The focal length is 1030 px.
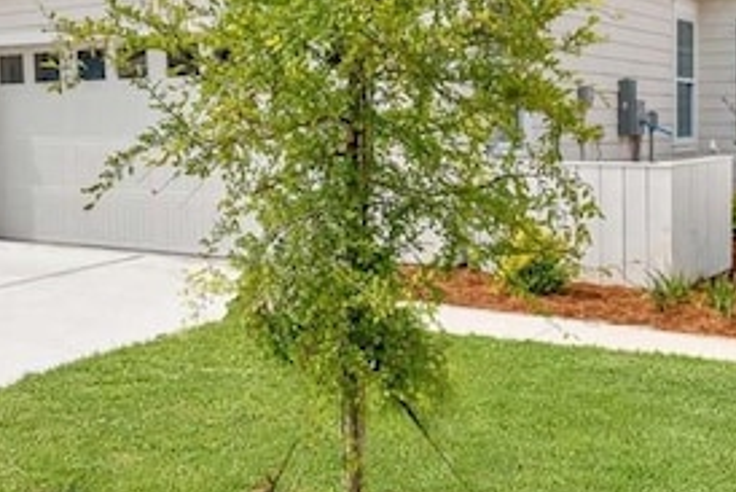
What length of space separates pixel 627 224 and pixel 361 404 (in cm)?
558

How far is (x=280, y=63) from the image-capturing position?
8.52 feet

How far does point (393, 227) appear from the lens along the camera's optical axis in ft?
9.39

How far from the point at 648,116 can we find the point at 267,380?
6.46m

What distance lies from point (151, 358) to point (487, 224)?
345 cm

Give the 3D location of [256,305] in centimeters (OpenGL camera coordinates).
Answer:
(-31, -16, -285)

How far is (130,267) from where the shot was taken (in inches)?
365

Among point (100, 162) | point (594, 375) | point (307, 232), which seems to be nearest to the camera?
point (307, 232)

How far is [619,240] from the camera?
8221 mm

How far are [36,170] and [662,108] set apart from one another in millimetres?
7021

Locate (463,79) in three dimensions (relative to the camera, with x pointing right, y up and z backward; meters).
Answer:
(0.25, 0.45, -2.80)

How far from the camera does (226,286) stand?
9.61 feet

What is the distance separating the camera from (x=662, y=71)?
12067 mm

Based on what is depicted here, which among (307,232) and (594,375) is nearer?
(307,232)

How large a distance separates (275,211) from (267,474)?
1.66 metres

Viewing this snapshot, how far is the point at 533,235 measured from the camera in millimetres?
2955

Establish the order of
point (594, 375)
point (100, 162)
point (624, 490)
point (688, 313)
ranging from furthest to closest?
point (100, 162)
point (688, 313)
point (594, 375)
point (624, 490)

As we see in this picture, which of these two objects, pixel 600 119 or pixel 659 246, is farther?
pixel 600 119

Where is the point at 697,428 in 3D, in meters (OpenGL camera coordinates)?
(1.38, -0.77, -4.87)

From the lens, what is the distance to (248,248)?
287 centimetres

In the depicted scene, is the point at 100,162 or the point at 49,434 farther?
the point at 100,162

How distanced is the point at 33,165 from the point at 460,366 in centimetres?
666

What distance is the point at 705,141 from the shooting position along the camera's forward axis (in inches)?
544
